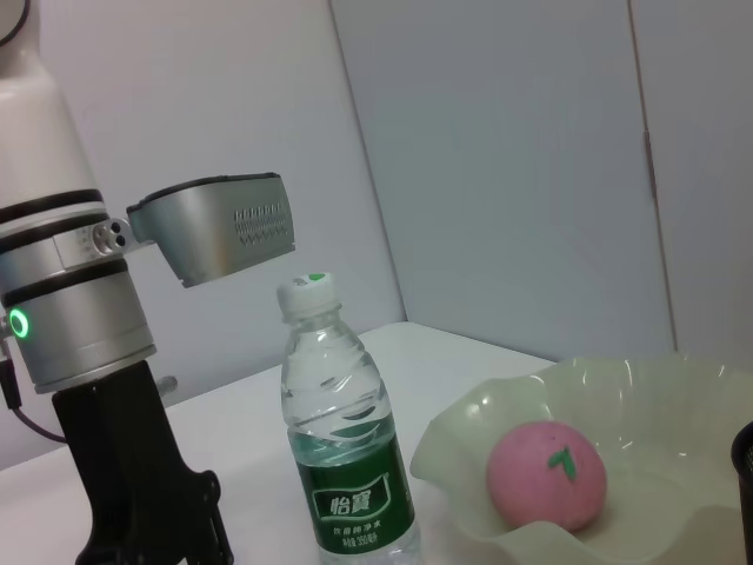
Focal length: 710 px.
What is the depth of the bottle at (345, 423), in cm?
38.8
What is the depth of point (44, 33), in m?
0.73
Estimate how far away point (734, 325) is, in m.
0.49
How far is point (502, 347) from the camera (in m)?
0.73
